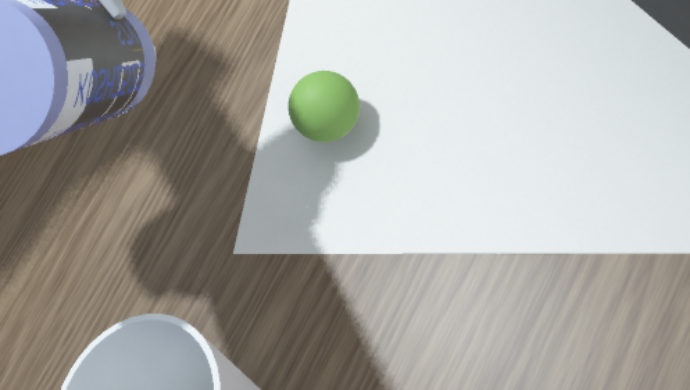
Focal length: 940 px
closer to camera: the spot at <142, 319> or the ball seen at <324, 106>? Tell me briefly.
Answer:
Going with the spot at <142, 319>.
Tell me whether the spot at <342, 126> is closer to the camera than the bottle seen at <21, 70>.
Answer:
nope
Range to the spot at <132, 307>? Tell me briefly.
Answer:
Roughly 22.6 inches from the viewpoint.
